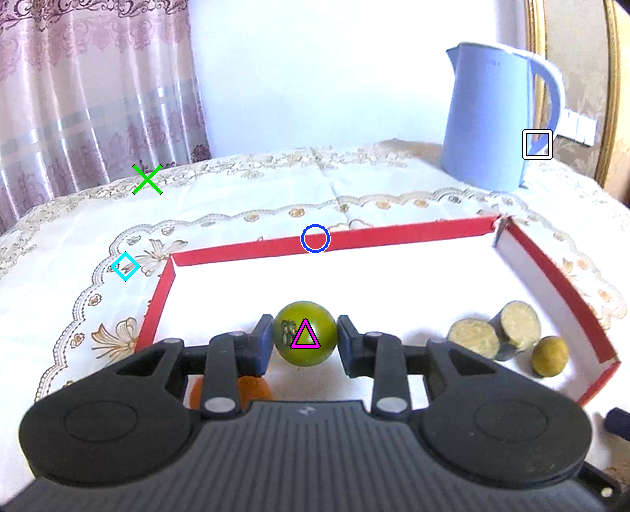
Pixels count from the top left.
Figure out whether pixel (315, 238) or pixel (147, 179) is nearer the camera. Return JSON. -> {"answer": "pixel (315, 238)"}
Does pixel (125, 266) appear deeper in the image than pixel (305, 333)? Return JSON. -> {"answer": true}
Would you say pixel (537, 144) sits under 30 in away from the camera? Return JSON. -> {"answer": true}
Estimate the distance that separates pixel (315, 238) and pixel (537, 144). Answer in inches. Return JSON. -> {"answer_in": 16.2}
